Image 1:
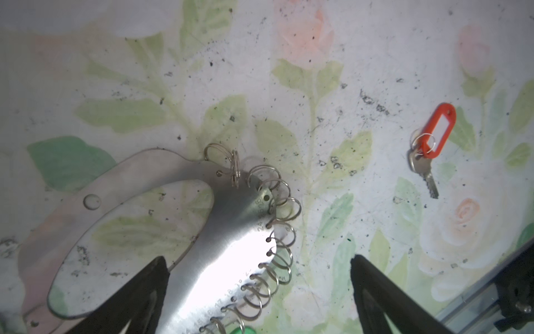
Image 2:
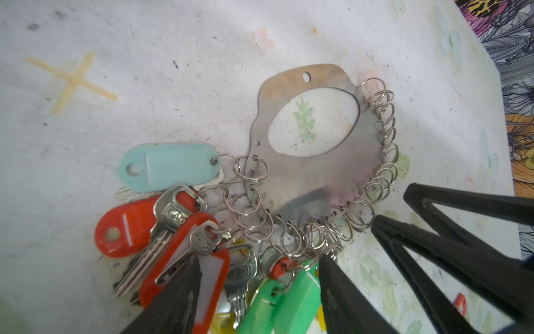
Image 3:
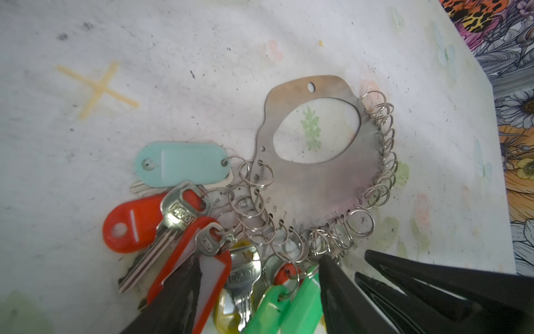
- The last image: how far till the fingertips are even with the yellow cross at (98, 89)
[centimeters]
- 3.6 centimeters
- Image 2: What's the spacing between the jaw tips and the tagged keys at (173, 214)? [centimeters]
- 5.1 centimeters
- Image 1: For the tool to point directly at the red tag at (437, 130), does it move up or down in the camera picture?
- Up
